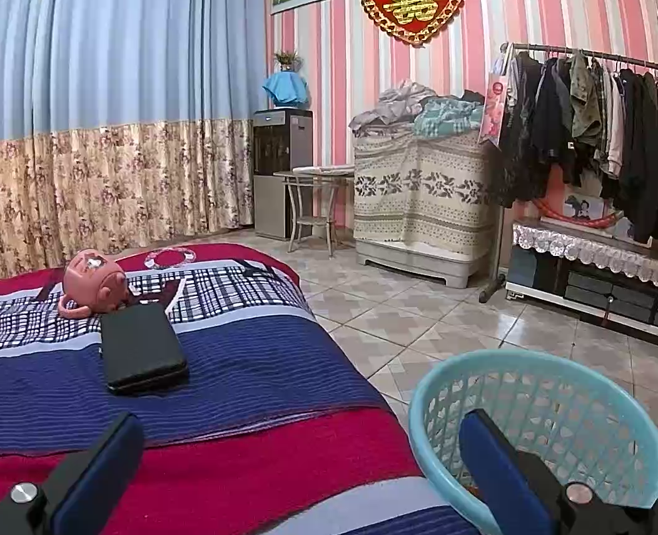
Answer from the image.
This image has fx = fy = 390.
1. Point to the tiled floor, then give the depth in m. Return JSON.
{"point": [455, 327], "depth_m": 1.58}
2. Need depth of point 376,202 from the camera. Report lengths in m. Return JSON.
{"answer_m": 2.19}
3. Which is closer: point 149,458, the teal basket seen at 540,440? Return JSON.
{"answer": "point 149,458"}
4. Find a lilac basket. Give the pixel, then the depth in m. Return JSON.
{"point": null, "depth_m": null}
